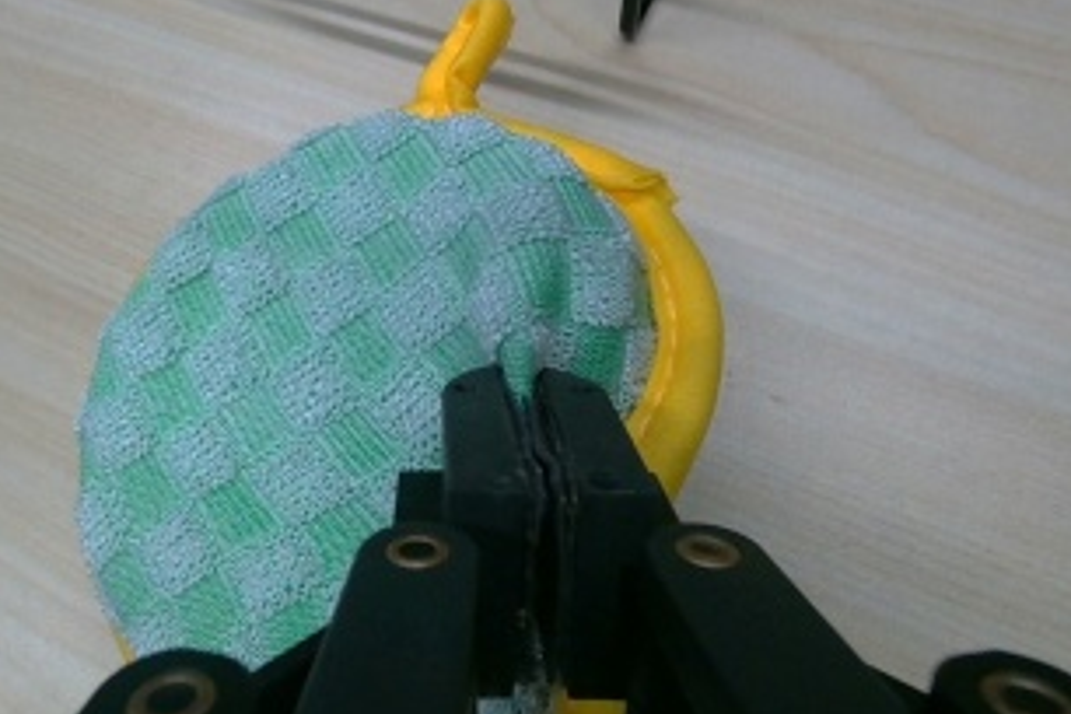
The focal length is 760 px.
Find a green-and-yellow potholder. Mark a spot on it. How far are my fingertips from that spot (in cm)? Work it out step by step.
Where the fingertips would meet: pixel (510, 428), depth: about 11.2 cm
Green-and-yellow potholder: pixel (449, 243), depth: about 11.6 cm
Ahead = object depth - fingertip depth = 11.6 - 11.2 = 0.4 cm
Right of the fingertips: about -0.9 cm
Down from the fingertips: about -2.8 cm
Total distance = sqrt(ahead^2 + right^2 + down^2) = sqrt(0.4^2 + (-0.9)^2 + (-2.8)^2) = 3.0 cm
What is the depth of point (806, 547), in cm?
14.5
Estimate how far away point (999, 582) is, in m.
0.138
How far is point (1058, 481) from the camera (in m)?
0.142
